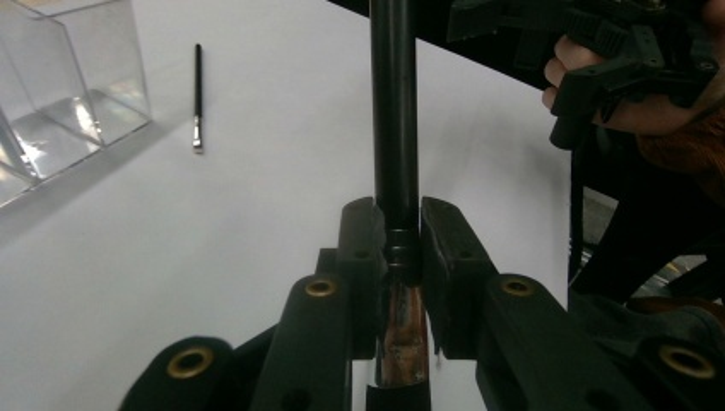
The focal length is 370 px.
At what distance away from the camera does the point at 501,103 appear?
41.7cm

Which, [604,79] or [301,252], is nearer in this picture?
[604,79]

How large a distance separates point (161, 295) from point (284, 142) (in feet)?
0.47

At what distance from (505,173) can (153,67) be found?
31.4 centimetres

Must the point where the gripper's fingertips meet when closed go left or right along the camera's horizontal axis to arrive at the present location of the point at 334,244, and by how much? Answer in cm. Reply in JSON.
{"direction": "left", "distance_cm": 2.8}

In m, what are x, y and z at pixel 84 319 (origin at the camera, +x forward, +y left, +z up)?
(0.169, 0.128, -0.052)

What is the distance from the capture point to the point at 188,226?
21.5cm

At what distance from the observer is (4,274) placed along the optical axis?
173 mm

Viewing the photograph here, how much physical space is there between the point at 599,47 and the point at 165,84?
1.011 feet

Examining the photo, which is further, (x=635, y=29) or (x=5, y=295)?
(x=635, y=29)

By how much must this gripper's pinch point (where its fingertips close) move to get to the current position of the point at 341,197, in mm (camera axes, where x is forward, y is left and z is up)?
(148, 25, 13)

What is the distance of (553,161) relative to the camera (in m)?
0.36

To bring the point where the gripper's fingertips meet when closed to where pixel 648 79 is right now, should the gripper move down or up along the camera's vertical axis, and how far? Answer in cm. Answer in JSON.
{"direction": "up", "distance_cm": 6.8}

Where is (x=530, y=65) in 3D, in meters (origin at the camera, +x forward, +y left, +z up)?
(0.269, -0.122, 0.102)

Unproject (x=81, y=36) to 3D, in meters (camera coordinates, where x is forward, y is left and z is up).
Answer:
(0.189, 0.144, 0.087)

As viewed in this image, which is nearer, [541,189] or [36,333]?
[36,333]

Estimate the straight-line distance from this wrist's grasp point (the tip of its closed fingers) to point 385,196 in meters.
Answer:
0.03

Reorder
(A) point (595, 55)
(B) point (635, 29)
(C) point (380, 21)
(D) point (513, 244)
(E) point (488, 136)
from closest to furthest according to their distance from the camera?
(C) point (380, 21) → (B) point (635, 29) → (A) point (595, 55) → (D) point (513, 244) → (E) point (488, 136)

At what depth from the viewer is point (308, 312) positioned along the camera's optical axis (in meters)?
0.06

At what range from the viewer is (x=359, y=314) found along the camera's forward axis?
0.245 feet

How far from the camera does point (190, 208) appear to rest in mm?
224

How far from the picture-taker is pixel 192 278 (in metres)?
0.20

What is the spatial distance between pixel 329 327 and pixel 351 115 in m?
0.29

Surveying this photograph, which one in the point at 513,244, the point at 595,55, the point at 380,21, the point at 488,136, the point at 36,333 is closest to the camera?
the point at 380,21

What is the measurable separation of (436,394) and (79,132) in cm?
24.5

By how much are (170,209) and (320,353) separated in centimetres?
19.9

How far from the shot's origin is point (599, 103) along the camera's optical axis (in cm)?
17.6
